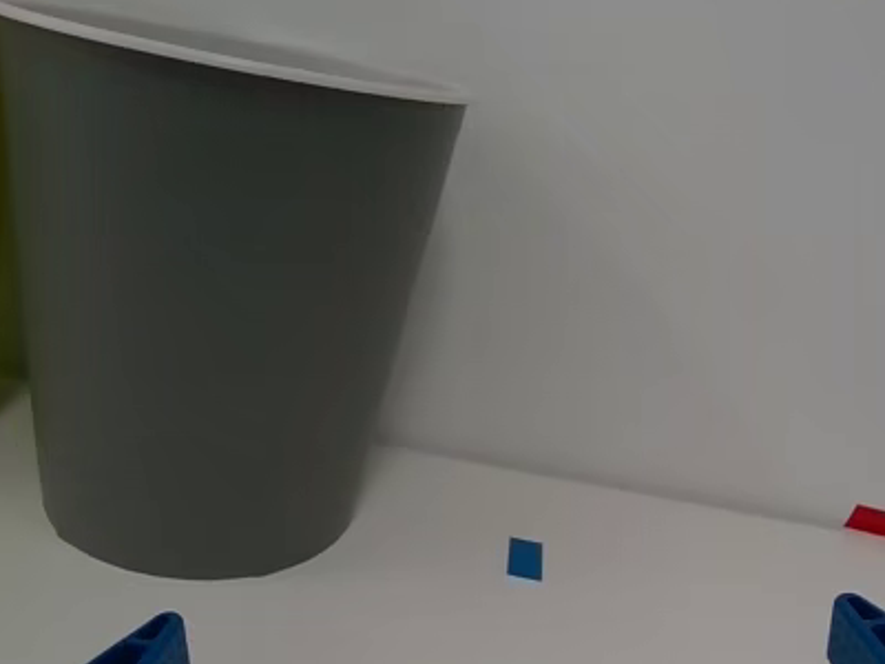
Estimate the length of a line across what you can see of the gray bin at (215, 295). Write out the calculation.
Physical span ≈ 27.6 cm
Edge pixels: (124, 565), (227, 42)
Span in the image = √((227 - 124)² + (565 - 42)²) = 533 px
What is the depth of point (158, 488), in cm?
37.7
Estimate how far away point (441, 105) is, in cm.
34.9
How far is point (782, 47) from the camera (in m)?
0.47
